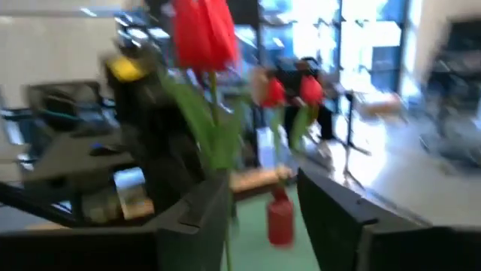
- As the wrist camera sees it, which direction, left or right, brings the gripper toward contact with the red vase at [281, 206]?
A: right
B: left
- A
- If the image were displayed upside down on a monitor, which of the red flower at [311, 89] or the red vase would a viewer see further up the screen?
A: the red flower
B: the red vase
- B
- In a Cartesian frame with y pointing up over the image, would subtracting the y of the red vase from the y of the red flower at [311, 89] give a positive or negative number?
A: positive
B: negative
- A
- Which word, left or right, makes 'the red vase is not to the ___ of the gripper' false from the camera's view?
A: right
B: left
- A
